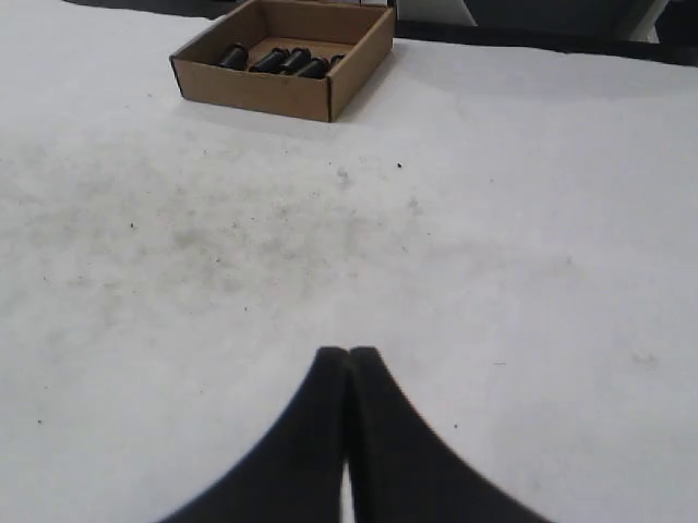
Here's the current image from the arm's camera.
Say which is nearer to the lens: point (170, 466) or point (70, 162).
point (170, 466)

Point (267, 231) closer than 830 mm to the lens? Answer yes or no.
yes

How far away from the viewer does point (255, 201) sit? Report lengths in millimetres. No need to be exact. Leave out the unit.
374

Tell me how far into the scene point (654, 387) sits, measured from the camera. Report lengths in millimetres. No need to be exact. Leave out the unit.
248

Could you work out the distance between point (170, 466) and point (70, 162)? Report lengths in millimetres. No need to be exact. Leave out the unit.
284

